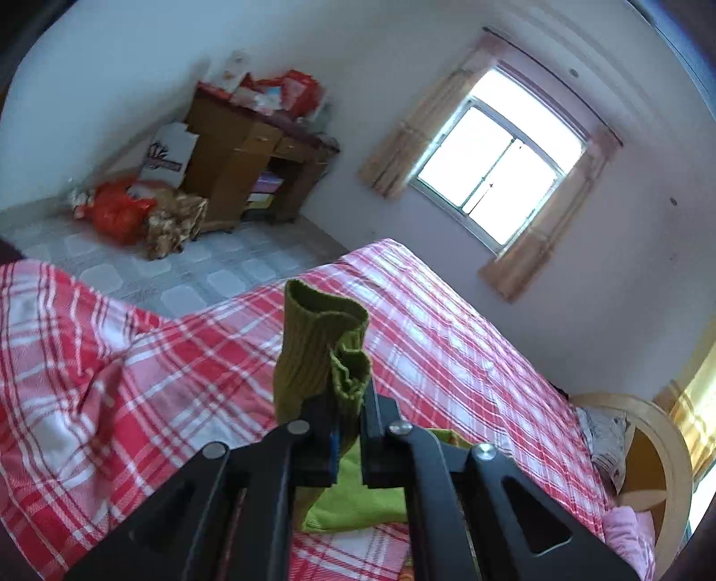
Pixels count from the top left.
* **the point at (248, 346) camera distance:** 12.9 inches
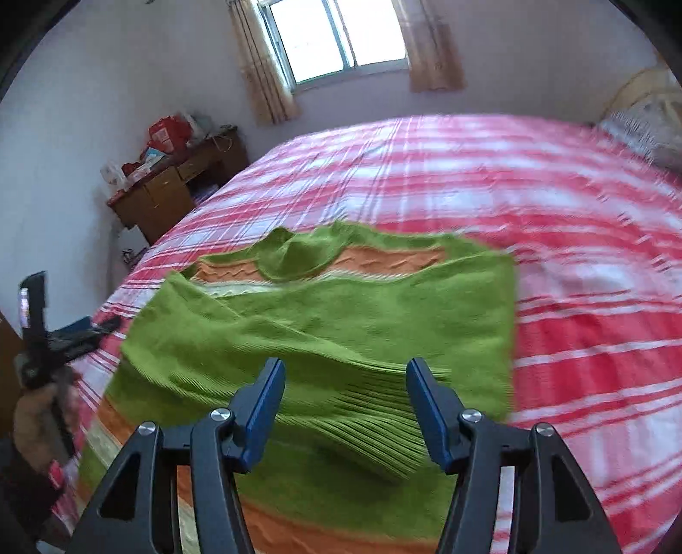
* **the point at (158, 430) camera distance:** 2.3 inches
